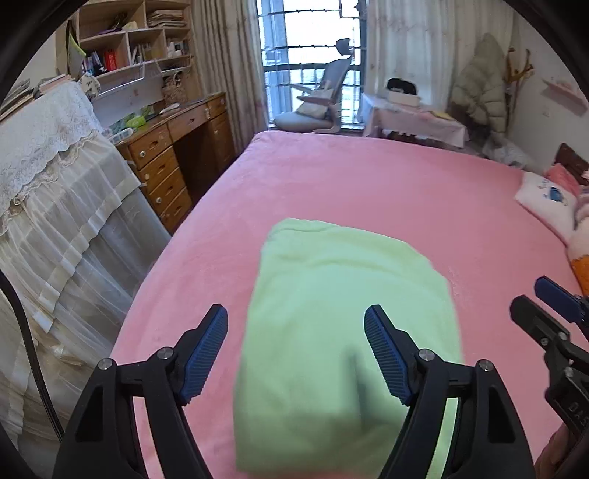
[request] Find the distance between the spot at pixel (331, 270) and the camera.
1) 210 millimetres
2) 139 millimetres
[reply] 1
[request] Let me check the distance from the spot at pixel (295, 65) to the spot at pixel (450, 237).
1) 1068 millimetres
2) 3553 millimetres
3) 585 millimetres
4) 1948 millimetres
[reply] 4
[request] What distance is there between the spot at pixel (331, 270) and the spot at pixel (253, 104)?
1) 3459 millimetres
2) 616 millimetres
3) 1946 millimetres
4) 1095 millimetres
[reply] 3
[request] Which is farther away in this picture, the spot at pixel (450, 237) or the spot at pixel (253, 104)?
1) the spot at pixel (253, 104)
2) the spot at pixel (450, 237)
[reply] 1
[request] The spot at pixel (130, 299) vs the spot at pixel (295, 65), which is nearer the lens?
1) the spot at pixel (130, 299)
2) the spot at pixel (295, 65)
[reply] 1
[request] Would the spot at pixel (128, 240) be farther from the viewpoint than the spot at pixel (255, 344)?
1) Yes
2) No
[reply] 1
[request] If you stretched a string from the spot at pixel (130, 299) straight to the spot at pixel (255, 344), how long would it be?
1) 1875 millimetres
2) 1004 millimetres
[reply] 2
